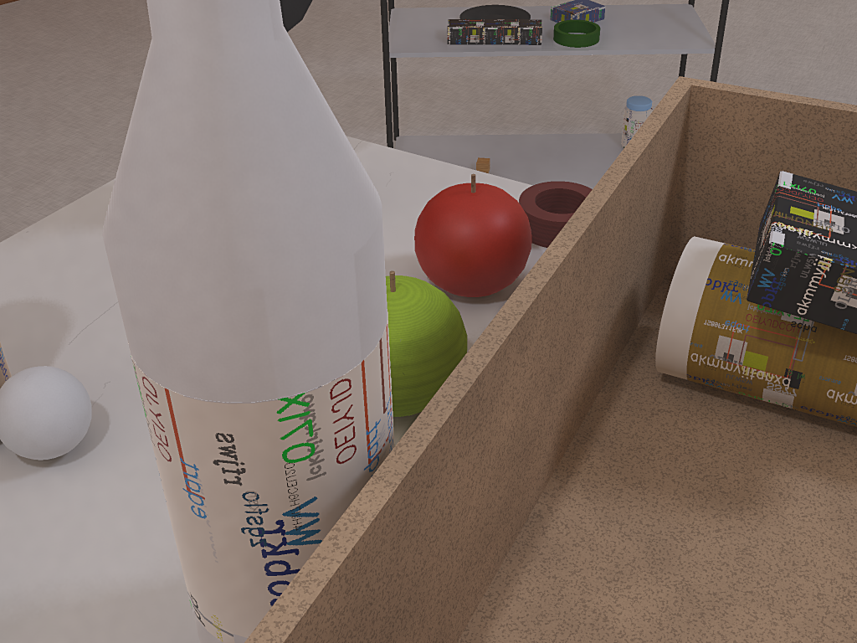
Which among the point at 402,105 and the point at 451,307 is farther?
the point at 402,105

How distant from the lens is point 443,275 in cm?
54.6

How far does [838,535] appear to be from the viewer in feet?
1.380

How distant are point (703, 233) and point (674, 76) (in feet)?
7.471

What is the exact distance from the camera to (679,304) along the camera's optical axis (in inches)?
18.26

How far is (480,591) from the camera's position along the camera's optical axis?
39.3 centimetres

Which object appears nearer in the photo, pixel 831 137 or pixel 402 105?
pixel 831 137

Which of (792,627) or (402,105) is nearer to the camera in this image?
(792,627)

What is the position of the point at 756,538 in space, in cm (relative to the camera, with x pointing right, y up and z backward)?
(13.6, -9.0, -42.0)

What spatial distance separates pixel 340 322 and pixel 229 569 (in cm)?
9.5

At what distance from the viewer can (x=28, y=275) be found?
599mm

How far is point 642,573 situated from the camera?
1.333ft

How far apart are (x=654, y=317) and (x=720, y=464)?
0.373 feet

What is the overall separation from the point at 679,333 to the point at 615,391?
49 mm

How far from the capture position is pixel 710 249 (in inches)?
18.69

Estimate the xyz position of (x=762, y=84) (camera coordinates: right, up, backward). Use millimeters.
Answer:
(869, 618, -2638)

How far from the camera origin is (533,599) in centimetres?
39.7
